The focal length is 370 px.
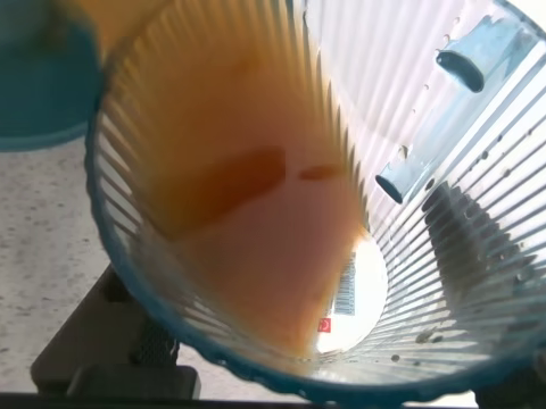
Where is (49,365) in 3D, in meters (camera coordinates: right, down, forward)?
(-0.040, 0.029, 0.067)

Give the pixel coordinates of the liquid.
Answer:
(262,238)

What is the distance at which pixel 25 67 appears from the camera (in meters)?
0.166

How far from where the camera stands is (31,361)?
23.7cm

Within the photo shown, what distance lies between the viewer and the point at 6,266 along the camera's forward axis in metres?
0.212

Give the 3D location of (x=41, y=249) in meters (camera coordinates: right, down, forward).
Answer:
(-0.140, 0.027, 0.226)

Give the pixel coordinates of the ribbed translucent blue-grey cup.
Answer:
(468,194)

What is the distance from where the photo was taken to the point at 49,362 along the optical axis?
0.220ft

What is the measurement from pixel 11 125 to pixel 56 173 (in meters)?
0.096

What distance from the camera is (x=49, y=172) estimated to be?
0.220m

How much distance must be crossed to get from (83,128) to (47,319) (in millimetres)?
155

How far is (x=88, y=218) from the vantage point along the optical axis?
9.70 inches

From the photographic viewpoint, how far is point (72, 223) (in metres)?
0.239

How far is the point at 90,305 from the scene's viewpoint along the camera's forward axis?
0.258 feet

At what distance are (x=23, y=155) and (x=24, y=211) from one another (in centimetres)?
3.3

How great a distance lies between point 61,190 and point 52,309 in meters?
0.079
